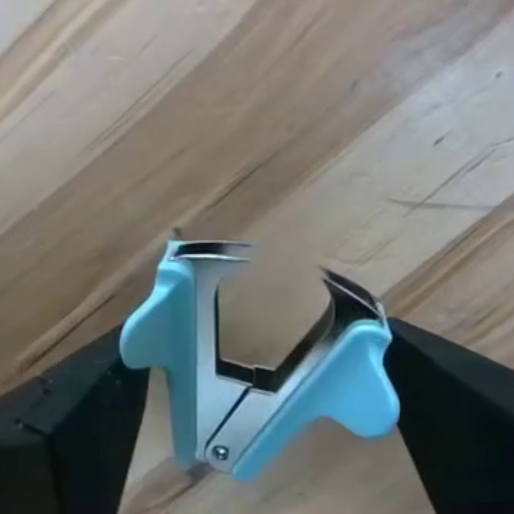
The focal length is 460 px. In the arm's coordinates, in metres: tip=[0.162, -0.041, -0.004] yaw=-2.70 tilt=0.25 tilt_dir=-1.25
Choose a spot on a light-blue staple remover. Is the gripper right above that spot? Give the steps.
Light-blue staple remover: at (243, 407)
Spot straight below the gripper: (263, 341)
Offset right in the image: about -0.007 m
Offset up in the image: about -0.007 m
Image right, in the arm's axes = (cos(yaw), sin(yaw)) = (cos(-2.70), sin(-2.70)) = (-0.904, -0.427)
Image up, in the arm's axes = (-sin(yaw), cos(yaw)) = (0.427, -0.904)
Move = offset right * image right + offset up * image up = -0.007 * (-0.904, -0.427) + (-0.007) * (0.427, -0.904) = (0.003, 0.009) m
Target = tip + move = (0.162, -0.041) + (0.003, 0.009) = (0.165, -0.032) m
Length of the move = sqrt(0.003^2 + 0.009^2) = 0.009 m
Lined up (within 0.02 m)? 0.009 < 0.02, so yes
